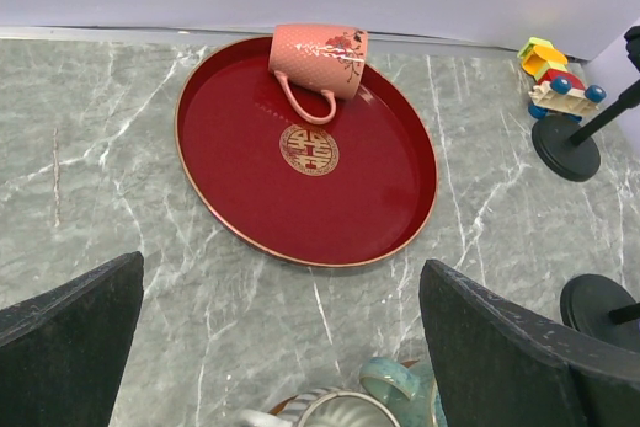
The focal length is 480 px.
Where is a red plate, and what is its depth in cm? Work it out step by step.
Position in the image: (339, 193)
Opposite edges: (176, 118), (434, 195)
Size in pixels = √((434 − 176)² + (195 − 118)²) = 269 px
Real size ≈ 29.6 cm
Distance from the camera = focal length × real size ÷ size in pixels = 480 × 29.6 ÷ 269 = 52.8 cm
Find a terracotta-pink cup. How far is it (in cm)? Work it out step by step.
Position in the image: (319, 58)
Opposite edges: (268, 68), (361, 78)
Size in pixels = √((361 − 268)² + (78 − 68)²) = 94 px
Real size ≈ 10.7 cm
Distance from the camera = focal length × real size ÷ size in pixels = 480 × 10.7 ÷ 94 = 54.6 cm
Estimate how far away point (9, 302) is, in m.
0.384
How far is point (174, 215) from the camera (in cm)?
46.4
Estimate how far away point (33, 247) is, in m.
0.410
